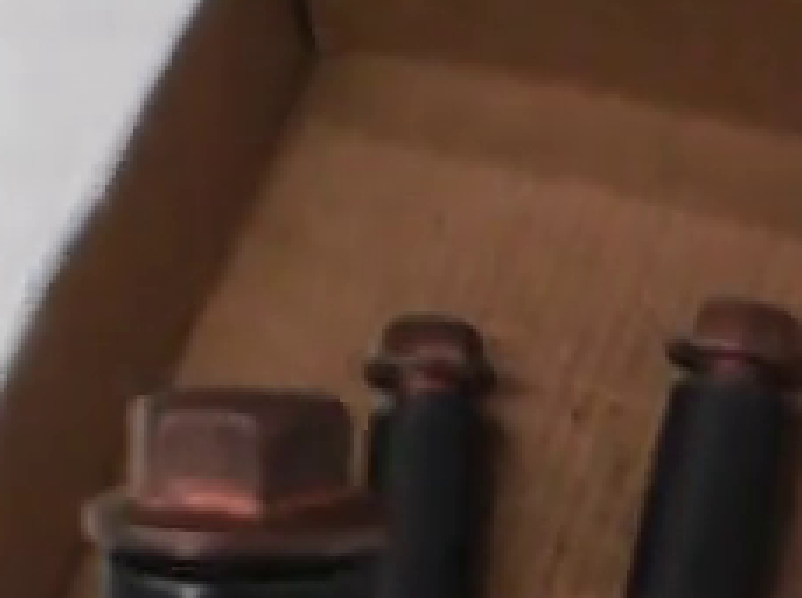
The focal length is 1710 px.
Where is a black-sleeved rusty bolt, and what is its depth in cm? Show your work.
Location: (723, 466)
Edge pixels: (636, 547), (768, 570)
Apparent span = √((768 - 636)² + (570 - 547)²) = 134 px
True span ≈ 1.9 cm
Distance = focal length · true span / apparent span = 1710 · 1.9 / 134 = 24.2 cm
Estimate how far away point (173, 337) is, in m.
0.285
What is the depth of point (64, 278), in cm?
26.3
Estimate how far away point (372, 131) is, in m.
0.289
